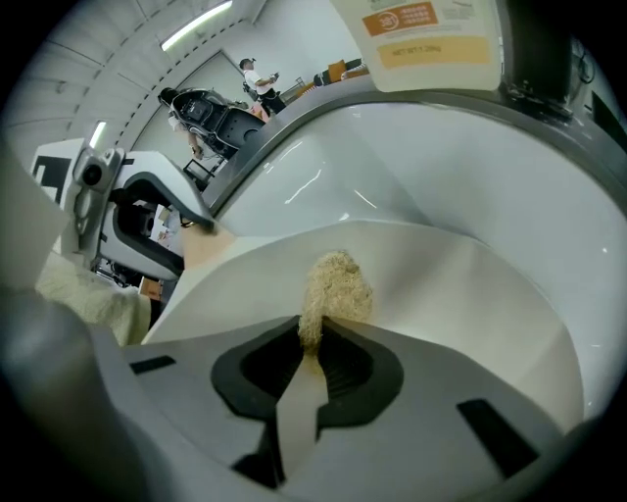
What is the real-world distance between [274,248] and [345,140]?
14.8 cm

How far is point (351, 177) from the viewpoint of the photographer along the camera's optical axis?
0.161m

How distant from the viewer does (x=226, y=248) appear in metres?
0.113

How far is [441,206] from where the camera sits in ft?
0.378

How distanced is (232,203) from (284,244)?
0.119 m

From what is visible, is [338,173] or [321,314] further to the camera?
[338,173]

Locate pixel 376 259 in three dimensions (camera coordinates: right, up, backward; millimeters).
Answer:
(62, -13, -140)

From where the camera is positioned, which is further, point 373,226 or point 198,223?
point 373,226

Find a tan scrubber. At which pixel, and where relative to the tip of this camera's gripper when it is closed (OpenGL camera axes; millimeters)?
(337, 282), offset (26, 22, -15)

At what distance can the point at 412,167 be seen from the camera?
11.8cm

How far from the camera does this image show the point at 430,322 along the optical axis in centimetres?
11.4

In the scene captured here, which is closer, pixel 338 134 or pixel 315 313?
pixel 315 313

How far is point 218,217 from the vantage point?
18.5 cm

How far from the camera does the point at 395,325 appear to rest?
0.430ft

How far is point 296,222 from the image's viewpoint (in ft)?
0.545

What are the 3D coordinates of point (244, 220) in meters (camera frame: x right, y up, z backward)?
(-0.089, 0.034, -0.177)

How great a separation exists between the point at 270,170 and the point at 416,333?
0.832 ft

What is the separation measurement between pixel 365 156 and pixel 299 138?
0.090 meters
